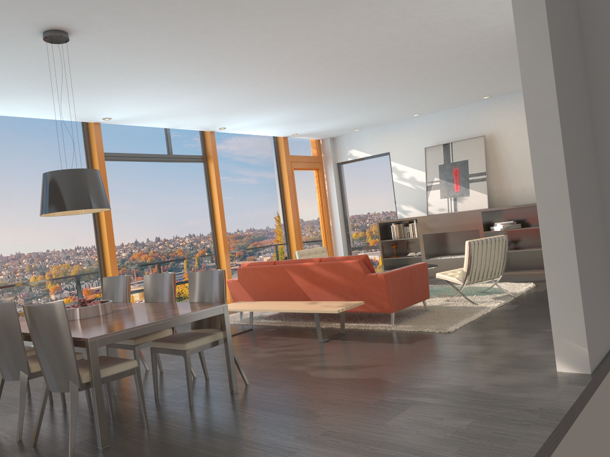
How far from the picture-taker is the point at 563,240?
12.1 ft

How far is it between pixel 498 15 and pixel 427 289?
3.15m

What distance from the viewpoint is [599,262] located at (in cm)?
415

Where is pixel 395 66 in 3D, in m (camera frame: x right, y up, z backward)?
(1.16, 2.02, -6.80)

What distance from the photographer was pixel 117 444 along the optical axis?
3404mm

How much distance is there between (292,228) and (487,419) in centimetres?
811

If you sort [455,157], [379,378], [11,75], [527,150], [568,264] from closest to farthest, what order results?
[568,264], [379,378], [11,75], [527,150], [455,157]

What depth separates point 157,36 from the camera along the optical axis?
15.9 feet

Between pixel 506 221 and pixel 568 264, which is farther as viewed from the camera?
pixel 506 221

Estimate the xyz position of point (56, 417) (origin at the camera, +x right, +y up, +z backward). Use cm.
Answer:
(-194, -151, -412)

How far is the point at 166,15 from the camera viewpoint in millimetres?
4425

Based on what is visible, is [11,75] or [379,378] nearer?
[379,378]

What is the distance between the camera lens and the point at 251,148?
1056cm

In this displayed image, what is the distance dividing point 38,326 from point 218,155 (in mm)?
6822

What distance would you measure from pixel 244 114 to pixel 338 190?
13.0ft

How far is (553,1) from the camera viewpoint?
3.83 meters

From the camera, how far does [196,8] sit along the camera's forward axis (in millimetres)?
4367

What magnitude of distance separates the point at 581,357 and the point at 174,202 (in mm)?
6891

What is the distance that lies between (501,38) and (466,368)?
3998mm

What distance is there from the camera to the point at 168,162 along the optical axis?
8981 mm

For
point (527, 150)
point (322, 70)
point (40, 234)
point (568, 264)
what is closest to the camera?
point (568, 264)

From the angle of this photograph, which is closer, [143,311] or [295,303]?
[143,311]

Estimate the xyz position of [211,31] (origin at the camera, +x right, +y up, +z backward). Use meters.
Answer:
(-0.87, 1.78, -4.89)
